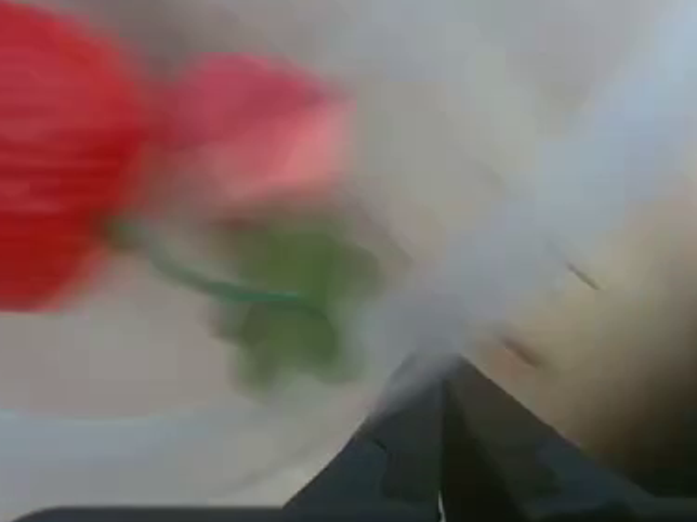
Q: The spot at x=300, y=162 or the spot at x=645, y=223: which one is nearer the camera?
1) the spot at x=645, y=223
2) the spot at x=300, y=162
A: 2
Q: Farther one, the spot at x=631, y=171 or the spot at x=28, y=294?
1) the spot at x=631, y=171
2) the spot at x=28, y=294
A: 1
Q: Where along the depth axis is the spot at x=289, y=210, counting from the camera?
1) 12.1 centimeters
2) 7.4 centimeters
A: 1
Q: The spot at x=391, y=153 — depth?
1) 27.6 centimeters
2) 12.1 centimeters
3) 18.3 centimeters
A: 2
